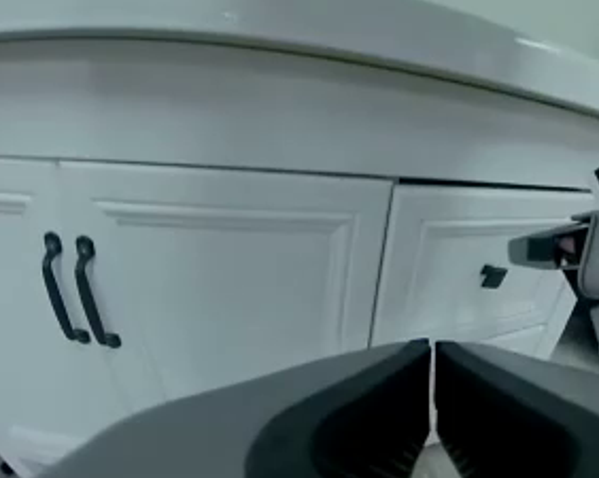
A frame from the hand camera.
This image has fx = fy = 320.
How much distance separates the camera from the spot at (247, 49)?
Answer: ~225 millimetres
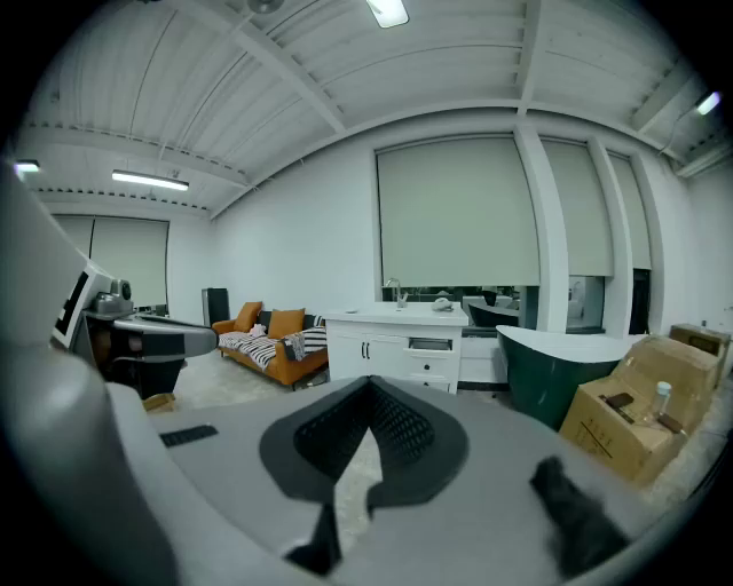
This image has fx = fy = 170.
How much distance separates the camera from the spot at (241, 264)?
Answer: ~2820 millimetres
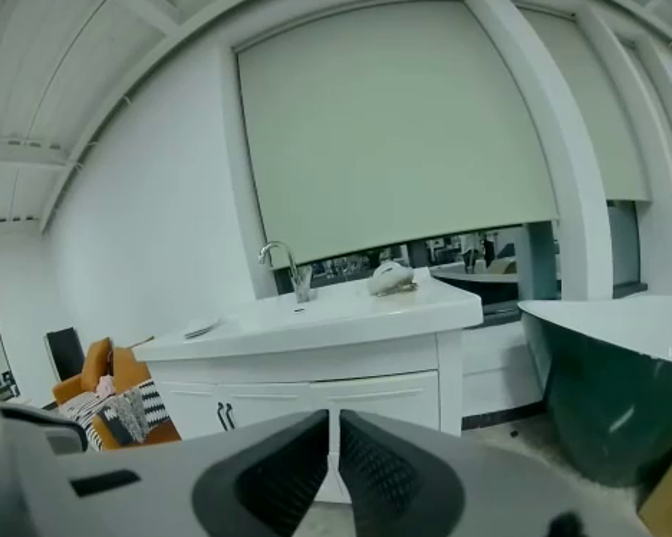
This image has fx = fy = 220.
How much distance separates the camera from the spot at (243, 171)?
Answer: ~1143 millimetres
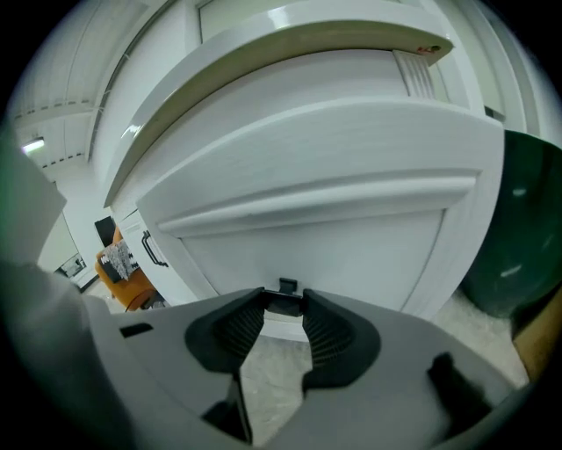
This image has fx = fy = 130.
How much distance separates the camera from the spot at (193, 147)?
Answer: ~153 millimetres
